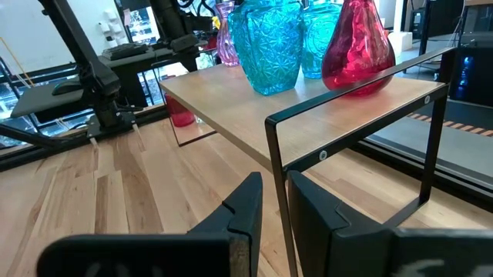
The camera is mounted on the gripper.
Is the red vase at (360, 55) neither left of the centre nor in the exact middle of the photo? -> Yes
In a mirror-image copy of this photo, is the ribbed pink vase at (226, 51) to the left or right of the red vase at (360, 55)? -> Right
